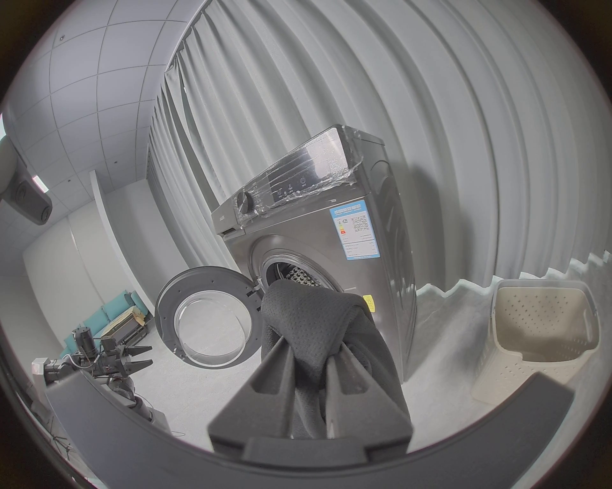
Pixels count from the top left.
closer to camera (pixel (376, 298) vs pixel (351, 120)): Pixel (376, 298).
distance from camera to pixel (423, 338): 608 mm.
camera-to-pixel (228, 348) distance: 589 mm.
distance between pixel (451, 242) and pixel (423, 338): 482 mm.
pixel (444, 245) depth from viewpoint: 662 mm.
